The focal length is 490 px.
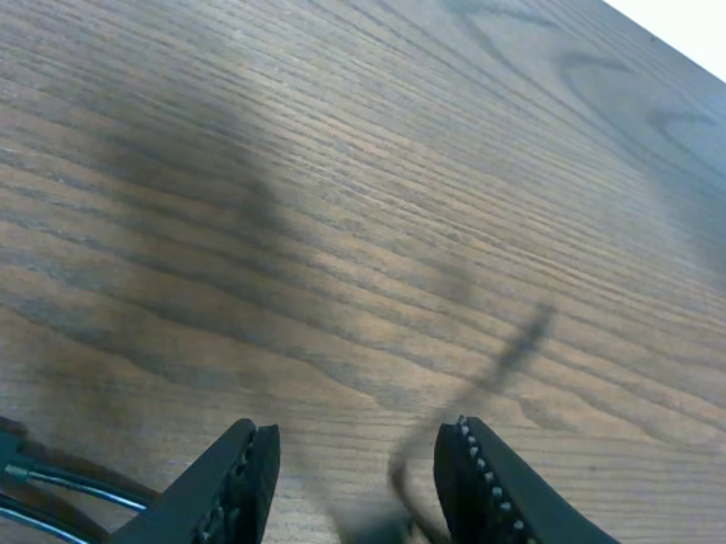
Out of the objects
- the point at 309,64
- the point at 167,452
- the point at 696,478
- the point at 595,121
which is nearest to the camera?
the point at 167,452

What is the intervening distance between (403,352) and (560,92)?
23.5cm

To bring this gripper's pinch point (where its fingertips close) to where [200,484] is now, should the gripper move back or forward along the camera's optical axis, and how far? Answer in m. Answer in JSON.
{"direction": "back", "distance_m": 0.030}

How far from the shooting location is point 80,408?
0.501ft

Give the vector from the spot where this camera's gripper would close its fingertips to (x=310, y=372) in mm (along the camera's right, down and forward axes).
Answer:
(-19, 6, 98)

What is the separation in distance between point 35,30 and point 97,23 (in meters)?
0.023

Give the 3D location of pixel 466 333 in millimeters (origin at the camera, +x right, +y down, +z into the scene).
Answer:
(50, 30, 238)

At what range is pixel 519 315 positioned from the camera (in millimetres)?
259

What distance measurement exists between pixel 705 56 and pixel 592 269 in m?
0.325

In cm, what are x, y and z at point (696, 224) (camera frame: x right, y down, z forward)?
(25.9, -3.7, 38.1)

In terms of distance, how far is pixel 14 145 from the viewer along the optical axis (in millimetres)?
166

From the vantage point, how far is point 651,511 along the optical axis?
265 millimetres

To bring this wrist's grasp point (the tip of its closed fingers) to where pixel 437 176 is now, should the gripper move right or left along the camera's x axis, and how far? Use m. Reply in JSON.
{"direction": "right", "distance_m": 0.041}

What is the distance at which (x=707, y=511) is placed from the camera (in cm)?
28.7

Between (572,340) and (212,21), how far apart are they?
0.244 meters

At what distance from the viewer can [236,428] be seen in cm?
8.5

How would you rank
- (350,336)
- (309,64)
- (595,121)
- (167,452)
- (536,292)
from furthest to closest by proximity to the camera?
(595,121) → (536,292) → (309,64) → (350,336) → (167,452)

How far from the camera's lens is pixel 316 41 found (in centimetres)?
24.6

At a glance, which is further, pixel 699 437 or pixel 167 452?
pixel 699 437

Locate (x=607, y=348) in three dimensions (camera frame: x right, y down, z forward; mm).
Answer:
(142, 44, 286)

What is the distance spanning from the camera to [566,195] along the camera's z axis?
1.015ft

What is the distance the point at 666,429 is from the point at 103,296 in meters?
0.308

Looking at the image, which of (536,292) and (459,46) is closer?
(536,292)

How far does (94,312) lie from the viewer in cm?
16.3

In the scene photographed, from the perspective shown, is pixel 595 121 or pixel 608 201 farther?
pixel 595 121

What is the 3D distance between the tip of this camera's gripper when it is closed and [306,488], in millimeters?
98

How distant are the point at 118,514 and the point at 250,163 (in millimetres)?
137
